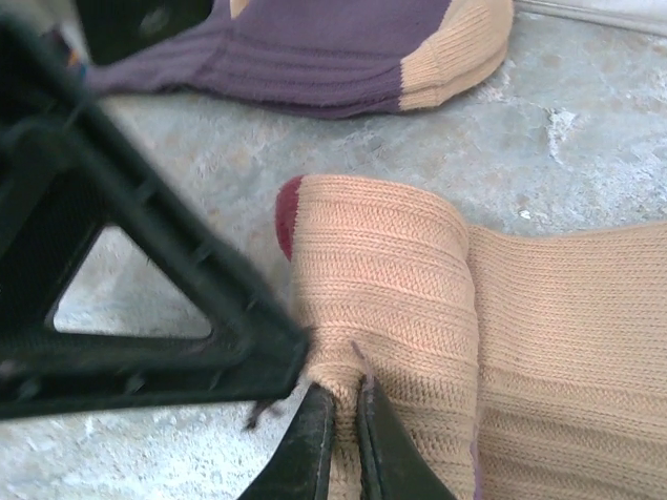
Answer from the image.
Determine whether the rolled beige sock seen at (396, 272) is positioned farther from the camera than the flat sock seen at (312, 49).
no
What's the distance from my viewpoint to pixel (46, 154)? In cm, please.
6.4 centimetres
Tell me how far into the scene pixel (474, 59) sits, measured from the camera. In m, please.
0.151 metres
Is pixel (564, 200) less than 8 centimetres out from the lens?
no
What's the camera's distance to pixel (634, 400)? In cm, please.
10.2 centimetres
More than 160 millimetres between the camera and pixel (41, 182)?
no
